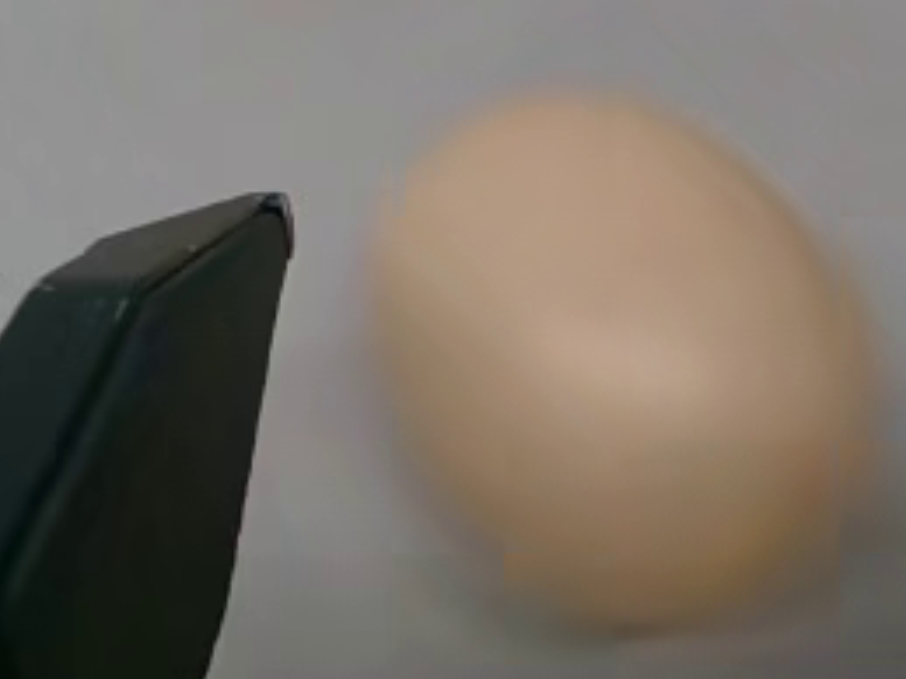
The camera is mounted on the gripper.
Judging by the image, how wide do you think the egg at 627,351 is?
Approx. 3.6 centimetres
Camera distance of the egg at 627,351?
Approx. 10.2 centimetres
